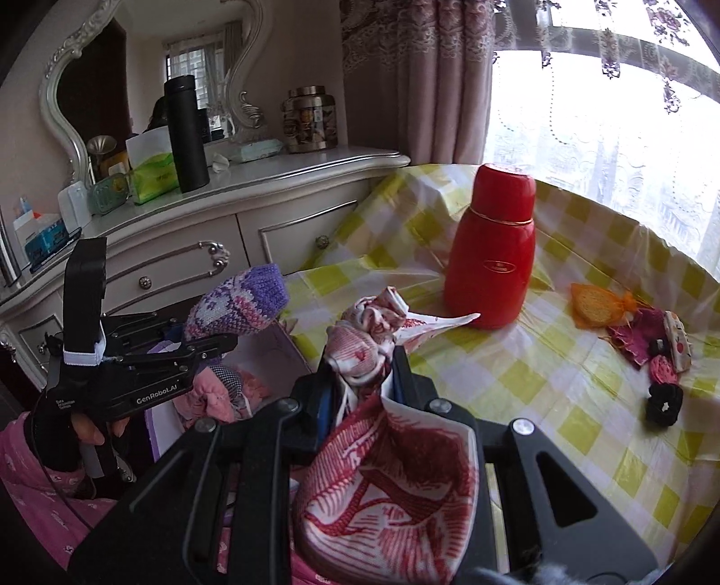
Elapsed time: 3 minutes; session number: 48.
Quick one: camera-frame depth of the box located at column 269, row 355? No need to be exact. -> 50 cm.
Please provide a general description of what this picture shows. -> The picture shows a black gripper holding a patterned cloth in a room with a checked covering, a red flask, a bin of knitted and fabric items, a second gripper held by a person, and a pale dresser with a mirror beside a curtained window.
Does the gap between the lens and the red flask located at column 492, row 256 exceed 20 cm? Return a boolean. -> True
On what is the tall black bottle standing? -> The tall black bottle is standing on the white dresser, in front of the mirror.
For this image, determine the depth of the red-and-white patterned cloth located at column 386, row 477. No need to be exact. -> 7 cm.
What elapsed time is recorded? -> The recorded elapsed time is 3 minutes.
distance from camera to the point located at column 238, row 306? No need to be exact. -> 20 cm.
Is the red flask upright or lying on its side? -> The red flask is upright.
